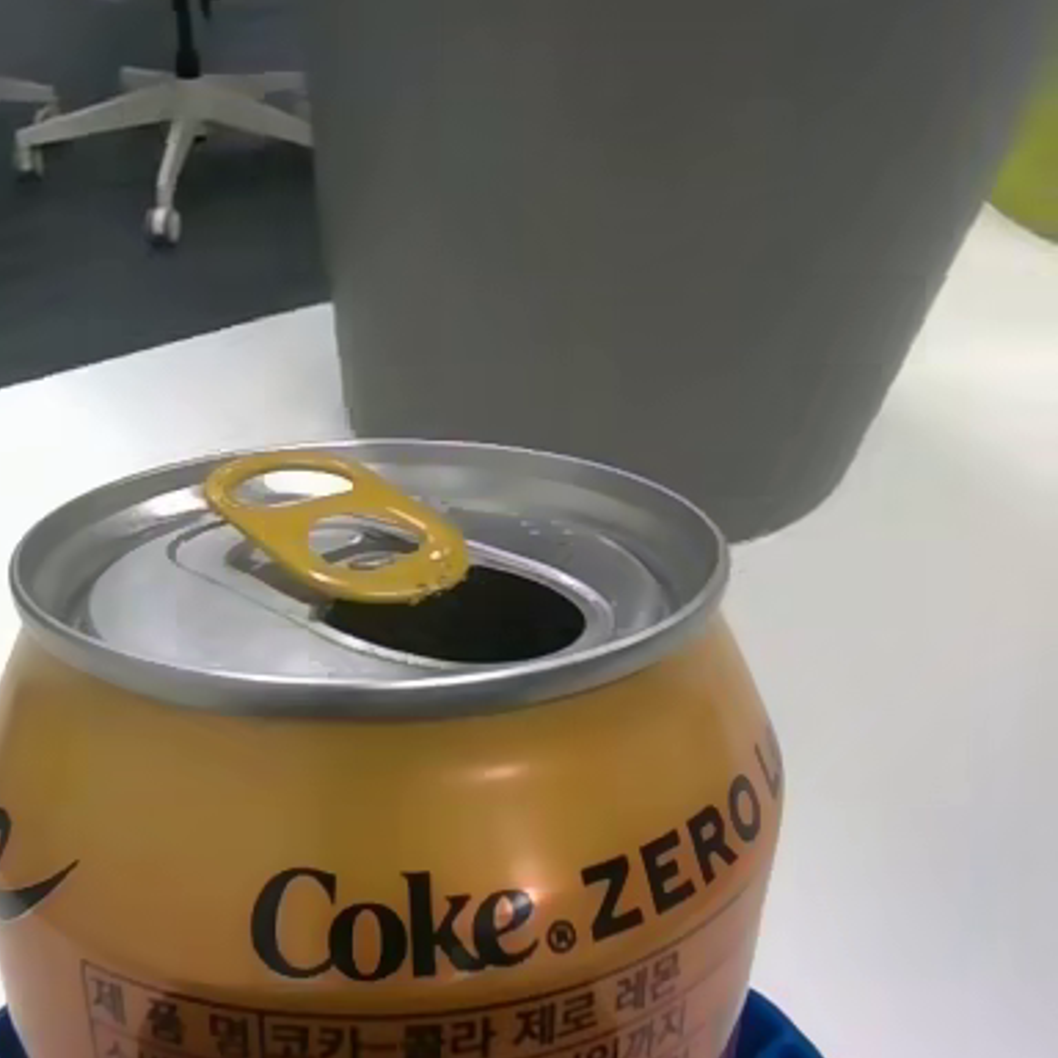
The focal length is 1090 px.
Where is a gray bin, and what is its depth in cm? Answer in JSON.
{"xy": [676, 81], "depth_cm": 19.4}
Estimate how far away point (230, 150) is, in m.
2.346
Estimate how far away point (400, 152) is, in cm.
23.0
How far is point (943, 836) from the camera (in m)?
0.224
